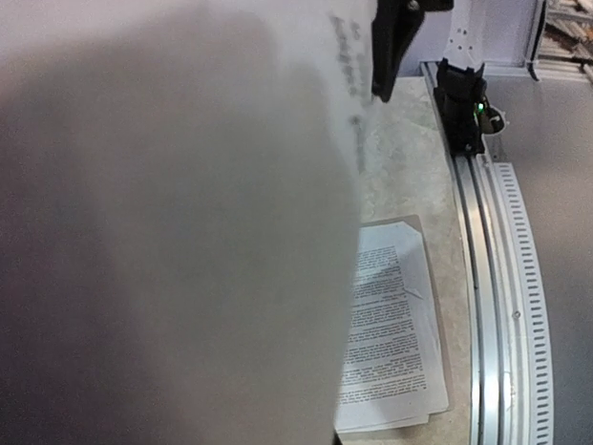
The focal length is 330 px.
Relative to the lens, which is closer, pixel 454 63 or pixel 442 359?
pixel 442 359

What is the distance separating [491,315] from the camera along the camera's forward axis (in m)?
0.399

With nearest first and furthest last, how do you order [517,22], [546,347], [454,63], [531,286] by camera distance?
[546,347], [531,286], [454,63], [517,22]

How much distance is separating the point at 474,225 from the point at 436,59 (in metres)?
0.474

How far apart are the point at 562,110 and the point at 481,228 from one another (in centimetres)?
41.2

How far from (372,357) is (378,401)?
0.206 ft

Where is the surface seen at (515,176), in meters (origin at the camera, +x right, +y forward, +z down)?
(0.397, 0.495, -0.083)

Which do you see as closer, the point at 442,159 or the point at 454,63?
the point at 454,63

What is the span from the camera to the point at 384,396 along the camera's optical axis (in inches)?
14.74

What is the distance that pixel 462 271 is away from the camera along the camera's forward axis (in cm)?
44.4

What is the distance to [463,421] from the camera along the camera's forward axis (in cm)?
33.9

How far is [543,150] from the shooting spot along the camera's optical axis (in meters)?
0.504

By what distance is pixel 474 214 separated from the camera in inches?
19.03

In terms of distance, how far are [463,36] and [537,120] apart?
0.290 m

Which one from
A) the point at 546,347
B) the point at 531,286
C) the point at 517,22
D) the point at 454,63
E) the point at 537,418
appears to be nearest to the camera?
the point at 537,418

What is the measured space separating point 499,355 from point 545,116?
0.524 metres

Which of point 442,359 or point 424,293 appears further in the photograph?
point 424,293

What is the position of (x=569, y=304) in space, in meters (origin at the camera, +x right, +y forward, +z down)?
(0.418, 0.366, 0.127)

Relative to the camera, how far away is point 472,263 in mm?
445

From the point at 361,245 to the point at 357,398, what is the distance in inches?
9.15

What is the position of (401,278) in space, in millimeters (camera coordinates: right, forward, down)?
(156, 463, 83)

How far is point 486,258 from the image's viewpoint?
44.2cm

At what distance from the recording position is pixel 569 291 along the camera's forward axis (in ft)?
1.229
